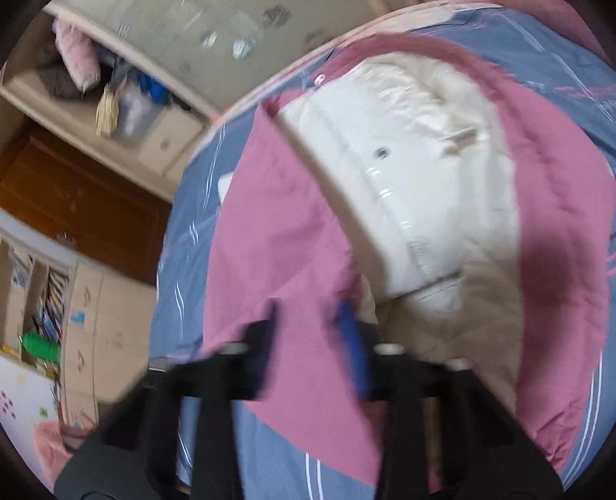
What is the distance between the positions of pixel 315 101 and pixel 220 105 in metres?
0.788

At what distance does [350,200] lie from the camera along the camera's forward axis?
0.595 feet

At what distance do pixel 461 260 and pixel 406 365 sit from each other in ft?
0.359

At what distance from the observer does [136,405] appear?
45 mm

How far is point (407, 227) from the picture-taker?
156 mm

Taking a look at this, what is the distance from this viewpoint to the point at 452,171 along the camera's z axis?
14.0 cm

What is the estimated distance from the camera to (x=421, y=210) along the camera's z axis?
0.495 feet

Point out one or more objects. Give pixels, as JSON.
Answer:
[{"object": "wooden door", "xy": [77, 200]}]

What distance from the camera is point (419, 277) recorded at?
154 millimetres

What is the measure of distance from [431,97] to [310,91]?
14.3 cm

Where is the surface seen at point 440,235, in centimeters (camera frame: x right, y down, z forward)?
(8.9, -0.7, 14.3)

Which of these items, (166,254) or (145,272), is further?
(145,272)

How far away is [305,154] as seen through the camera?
0.210 m

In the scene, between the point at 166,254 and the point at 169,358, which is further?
the point at 166,254

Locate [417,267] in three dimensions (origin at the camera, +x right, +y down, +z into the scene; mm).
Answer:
(76, 16, 153)

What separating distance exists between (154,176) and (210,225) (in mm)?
1006

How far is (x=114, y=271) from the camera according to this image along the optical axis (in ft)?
4.121

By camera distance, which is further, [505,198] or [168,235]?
[168,235]
